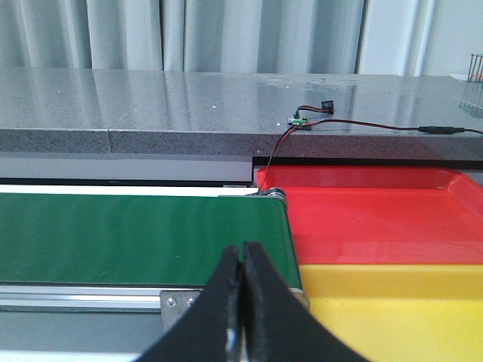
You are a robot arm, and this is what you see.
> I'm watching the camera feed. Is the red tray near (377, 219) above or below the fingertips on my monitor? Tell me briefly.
In the 2D image, the red tray near (377, 219) is above the fingertips.
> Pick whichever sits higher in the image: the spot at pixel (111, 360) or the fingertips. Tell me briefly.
The fingertips are higher in the image.
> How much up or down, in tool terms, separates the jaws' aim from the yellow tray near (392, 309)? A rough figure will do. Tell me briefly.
Jog 18 centimeters down.
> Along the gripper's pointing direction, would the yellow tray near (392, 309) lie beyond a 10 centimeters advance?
Yes
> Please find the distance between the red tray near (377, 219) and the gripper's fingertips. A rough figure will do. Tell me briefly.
It's 44 centimeters.
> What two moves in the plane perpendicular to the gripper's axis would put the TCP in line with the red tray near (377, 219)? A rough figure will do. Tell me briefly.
You'd move 19 centimeters right and 17 centimeters down.
